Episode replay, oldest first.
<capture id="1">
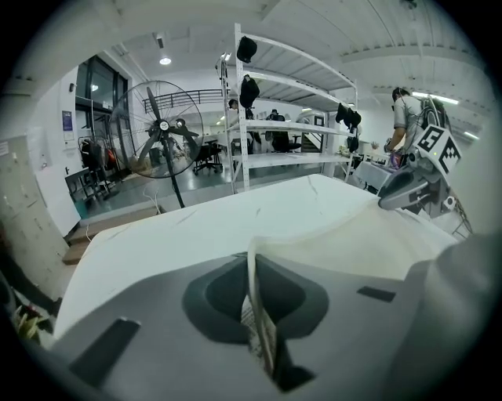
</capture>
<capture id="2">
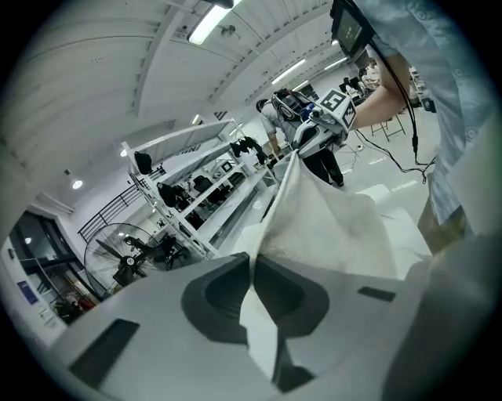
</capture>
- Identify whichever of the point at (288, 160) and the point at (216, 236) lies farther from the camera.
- I think the point at (216, 236).
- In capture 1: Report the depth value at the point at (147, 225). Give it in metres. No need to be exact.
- The camera is 0.2 m from the point at (147, 225).
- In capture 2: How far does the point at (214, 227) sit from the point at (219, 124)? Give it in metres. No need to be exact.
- My estimate is 1.8 m.
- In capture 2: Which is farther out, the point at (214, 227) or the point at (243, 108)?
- The point at (243, 108) is more distant.
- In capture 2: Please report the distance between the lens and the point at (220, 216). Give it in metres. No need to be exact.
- Around 1.6 m.
